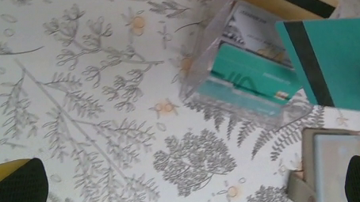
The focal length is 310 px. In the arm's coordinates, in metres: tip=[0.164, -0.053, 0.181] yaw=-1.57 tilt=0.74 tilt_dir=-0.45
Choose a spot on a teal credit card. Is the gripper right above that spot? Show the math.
Teal credit card: at (342, 58)
Going straight down, the gripper lands at: (117, 141)
Gap right in the picture ≈ 0.117 m
Gap up in the picture ≈ 0.052 m
Picture right, in the arm's axes = (cos(yaw), sin(yaw)) = (cos(-1.57), sin(-1.57)) = (0.001, -1.000)
Picture up, in the arm's axes = (-sin(yaw), cos(yaw)) = (1.000, 0.001)
Move = gap right * picture right + gap up * picture up = 0.117 * (0.001, -1.000) + 0.052 * (1.000, 0.001) = (0.052, -0.117) m
Goal = tip + move = (0.164, -0.053) + (0.052, -0.117) = (0.216, -0.170) m
Distance to move = sqrt(0.052^2 + (-0.117)^2) = 0.128 m
Lined up (within 0.02 m)? 0.128 >= 0.02, so no
